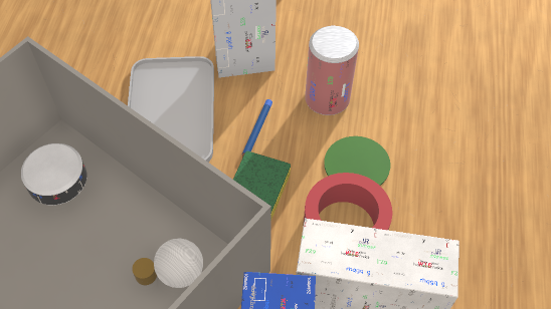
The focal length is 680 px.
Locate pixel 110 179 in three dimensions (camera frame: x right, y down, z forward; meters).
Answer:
(-0.232, 0.034, 0.933)

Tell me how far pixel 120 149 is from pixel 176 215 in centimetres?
11.8

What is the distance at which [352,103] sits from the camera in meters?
1.013

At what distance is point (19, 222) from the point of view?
0.894 metres

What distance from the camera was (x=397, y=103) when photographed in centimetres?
101.4

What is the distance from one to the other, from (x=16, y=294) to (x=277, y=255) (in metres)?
0.338

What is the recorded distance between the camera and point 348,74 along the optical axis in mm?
933

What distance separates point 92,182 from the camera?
3.053 ft

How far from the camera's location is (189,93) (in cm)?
101.9

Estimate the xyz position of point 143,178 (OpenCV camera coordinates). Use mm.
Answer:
(-183, 32, 925)

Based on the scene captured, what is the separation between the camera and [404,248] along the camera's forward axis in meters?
0.683

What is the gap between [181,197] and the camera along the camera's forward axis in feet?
2.866

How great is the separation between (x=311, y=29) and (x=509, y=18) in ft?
1.019

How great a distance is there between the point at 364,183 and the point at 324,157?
0.321 feet
